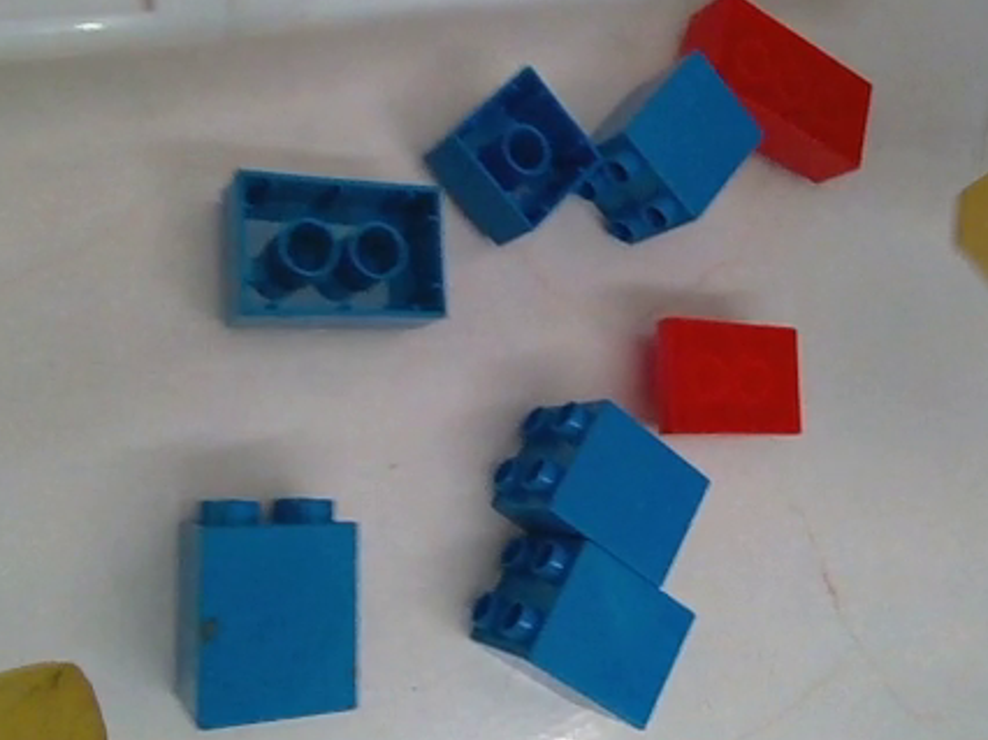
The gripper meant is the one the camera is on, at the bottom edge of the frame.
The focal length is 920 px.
In the gripper's forward direction, the gap from the tips to the lone blue brick measures 72 millimetres.
Taken left-right from the claw, the lone blue brick is located 56 millimetres to the left.
